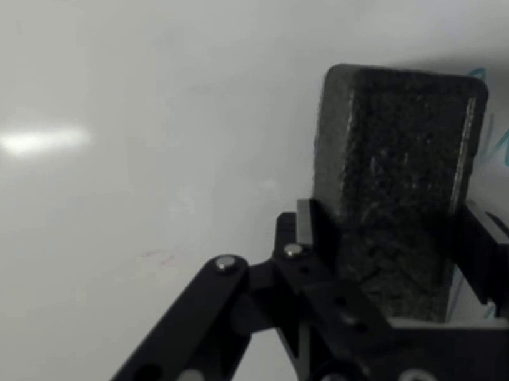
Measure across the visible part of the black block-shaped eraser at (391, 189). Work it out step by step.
Real span ≈ 5.2 cm
Edge pixels: (313, 176), (462, 202)
Span in pixels = √((462 - 313)² + (202 - 176)²) = 151 px
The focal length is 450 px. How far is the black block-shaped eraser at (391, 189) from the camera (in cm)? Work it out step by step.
Distance from the camera = focal length · real span / span in pixels = 450 · 5.2 / 151 = 15.5 cm
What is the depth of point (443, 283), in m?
0.154
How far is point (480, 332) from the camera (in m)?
0.098
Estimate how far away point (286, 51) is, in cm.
19.1
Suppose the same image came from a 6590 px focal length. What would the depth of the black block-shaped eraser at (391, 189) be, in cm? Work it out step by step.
Distance from the camera = focal length · real span / span in pixels = 6590 · 5.2 / 151 = 226.9 cm
